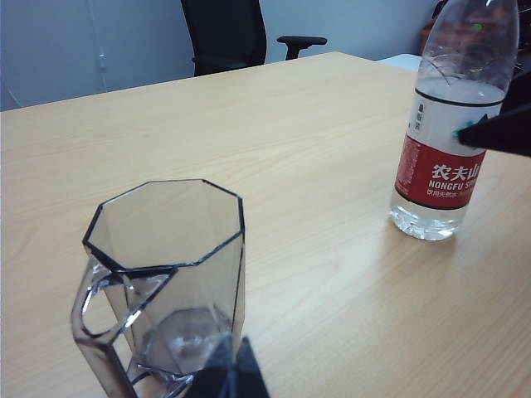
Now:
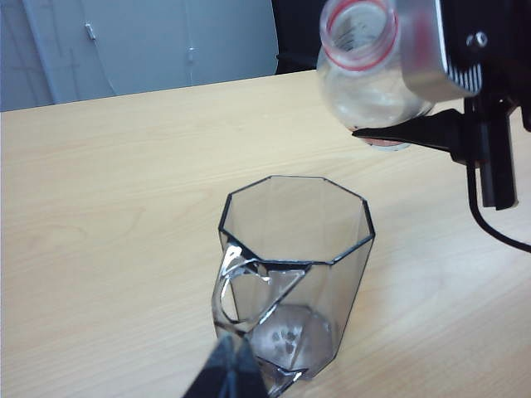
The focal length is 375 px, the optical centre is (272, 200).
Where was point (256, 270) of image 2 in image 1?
[122, 280]
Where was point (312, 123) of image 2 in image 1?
[220, 125]
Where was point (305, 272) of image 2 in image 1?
[170, 275]
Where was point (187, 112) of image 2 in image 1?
[88, 121]
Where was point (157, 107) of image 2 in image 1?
[54, 118]
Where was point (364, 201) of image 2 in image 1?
[239, 198]
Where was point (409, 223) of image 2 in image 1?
[310, 214]
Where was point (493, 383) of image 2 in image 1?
[380, 355]
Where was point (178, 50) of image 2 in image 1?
[87, 57]
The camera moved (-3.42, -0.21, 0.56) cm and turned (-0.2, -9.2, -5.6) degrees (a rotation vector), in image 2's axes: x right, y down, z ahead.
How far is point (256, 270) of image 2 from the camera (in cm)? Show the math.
In image 1: (122, 280)
Lens distortion: small
With the camera's turn undone = (122, 280) rotated by (0.2, 9.2, 5.6) degrees = (182, 263)
Disparity in x = 182 - 256 = -74 px
Pixels from centre = 182 - 272 = -90 px
Depth = (focal length × move right - pixels from centre × move ahead) / disparity = (375 × (-3.42) - (-90) × 0.56) / (-74) = (-1282.5 - (-50.4)) / (-74) = -1232.1 / (-74) = 16.6 cm
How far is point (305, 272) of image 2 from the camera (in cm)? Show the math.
In image 1: (170, 275)
Lens distortion: small
With the camera's turn undone = (170, 275) rotated by (0.2, 9.2, 5.6) degrees = (226, 264)
Disparity in x = 226 - 305 = -79 px
Pixels from centre = 226 - 272 = -46 px
Depth = (focal length × move right - pixels from centre × move ahead) / disparity = (375 × (-3.42) - (-46) × 0.56) / (-79) = (-1282.5 - (-25.76)) / (-79) = -1256.74 / (-79) = 15.9 cm
